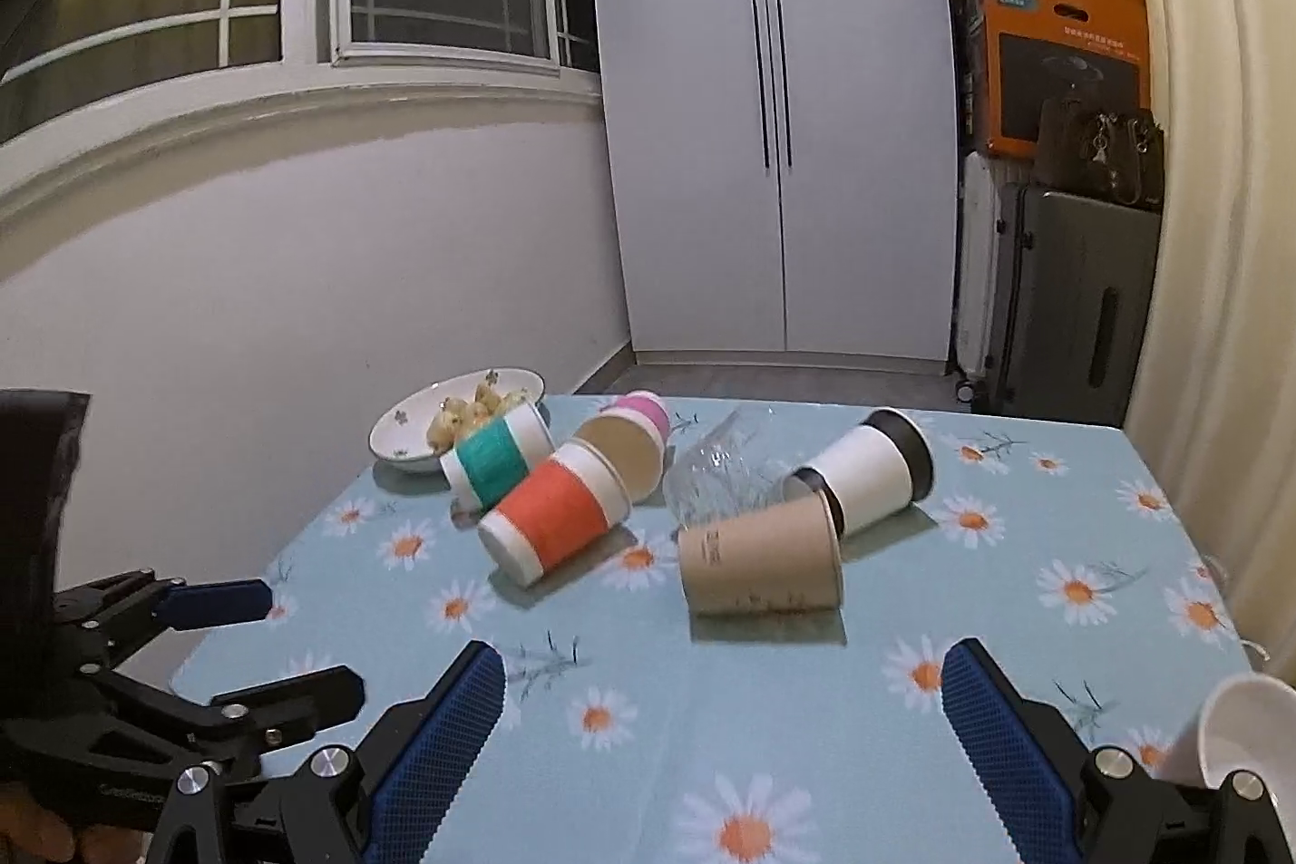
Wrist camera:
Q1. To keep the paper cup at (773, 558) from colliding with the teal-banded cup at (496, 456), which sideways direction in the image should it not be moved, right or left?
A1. Left

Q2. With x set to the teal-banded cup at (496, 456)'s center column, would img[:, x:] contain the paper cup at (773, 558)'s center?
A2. Yes

